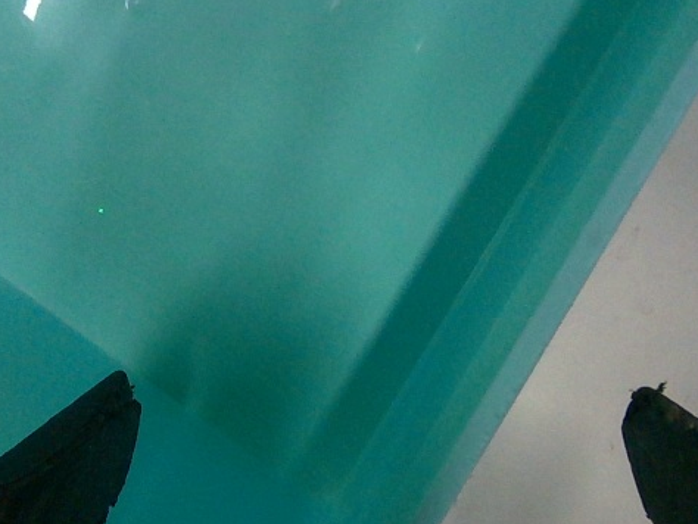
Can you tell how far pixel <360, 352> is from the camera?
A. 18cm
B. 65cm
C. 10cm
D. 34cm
A. 18cm
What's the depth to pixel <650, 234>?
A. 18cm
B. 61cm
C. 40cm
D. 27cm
A. 18cm
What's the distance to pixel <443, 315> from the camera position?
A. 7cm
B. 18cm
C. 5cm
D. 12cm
B. 18cm
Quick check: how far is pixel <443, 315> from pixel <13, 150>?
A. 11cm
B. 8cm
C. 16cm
C. 16cm
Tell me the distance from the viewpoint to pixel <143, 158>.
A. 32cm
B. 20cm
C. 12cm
B. 20cm
